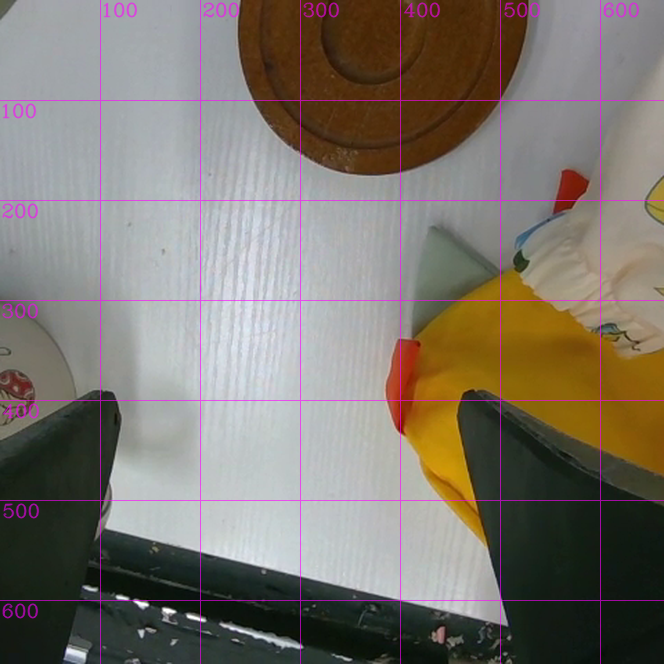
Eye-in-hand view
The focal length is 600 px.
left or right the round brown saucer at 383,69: right
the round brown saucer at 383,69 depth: 23.2 cm
